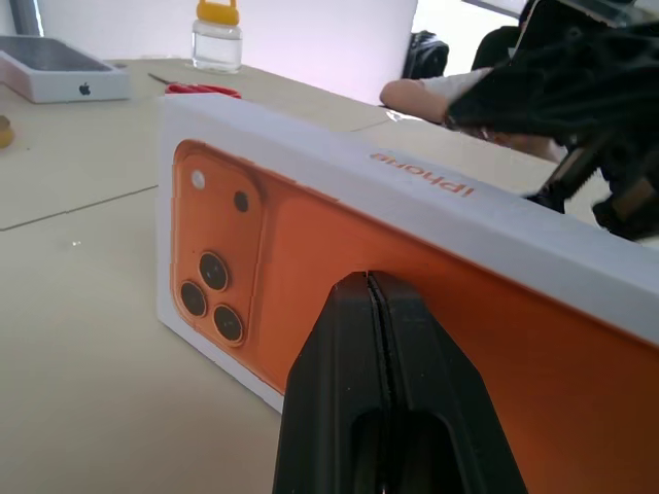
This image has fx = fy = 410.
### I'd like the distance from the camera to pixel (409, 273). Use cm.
approx. 10.3 centimetres

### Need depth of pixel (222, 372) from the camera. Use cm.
approx. 16.2 centimetres

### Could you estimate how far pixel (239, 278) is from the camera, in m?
approx. 0.141 metres

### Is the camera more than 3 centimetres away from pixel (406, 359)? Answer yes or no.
yes

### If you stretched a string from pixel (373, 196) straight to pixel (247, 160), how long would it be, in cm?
approx. 4.4 centimetres

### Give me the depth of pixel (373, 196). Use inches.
approx. 4.1 inches

